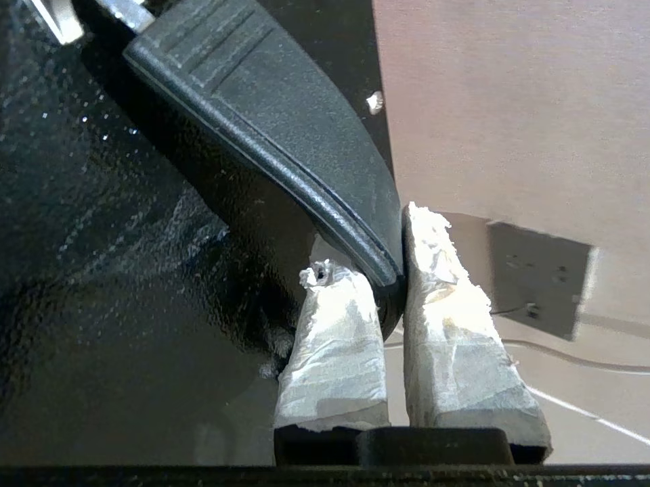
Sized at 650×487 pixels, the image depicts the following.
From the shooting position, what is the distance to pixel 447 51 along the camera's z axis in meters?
0.309

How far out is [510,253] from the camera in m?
0.455

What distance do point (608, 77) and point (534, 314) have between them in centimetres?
33.3

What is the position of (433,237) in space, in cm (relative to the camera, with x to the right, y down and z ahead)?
(3.0, -0.2, 11.9)

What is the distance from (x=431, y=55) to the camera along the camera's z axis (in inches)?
12.53

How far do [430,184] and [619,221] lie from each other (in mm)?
170

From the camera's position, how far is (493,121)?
33.6 centimetres

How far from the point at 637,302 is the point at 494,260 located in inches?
5.63

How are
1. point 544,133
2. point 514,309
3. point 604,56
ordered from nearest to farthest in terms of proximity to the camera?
point 604,56 < point 544,133 < point 514,309

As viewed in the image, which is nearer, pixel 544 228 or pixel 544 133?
pixel 544 133

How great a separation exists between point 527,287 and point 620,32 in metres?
0.305

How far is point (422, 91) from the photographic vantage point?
349mm

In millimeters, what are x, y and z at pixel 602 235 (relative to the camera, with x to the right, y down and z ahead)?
(246, -7, 371)

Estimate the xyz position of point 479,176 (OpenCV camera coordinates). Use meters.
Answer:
(0.142, -0.062, 0.390)

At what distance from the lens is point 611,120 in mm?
285

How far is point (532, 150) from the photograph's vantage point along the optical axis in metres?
0.339

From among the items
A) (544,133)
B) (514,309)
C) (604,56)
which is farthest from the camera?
(514,309)

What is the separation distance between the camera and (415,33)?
31.0 cm

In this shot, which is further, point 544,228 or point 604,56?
point 544,228

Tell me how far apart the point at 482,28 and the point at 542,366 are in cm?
52.2

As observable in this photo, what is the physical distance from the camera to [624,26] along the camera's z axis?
0.239m

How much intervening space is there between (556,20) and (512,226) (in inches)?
8.23
